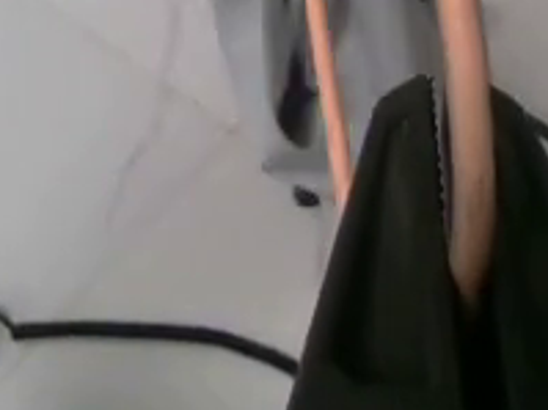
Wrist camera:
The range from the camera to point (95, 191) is 133 cm.
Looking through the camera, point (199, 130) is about 134 cm away.
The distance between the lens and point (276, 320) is 119 cm.
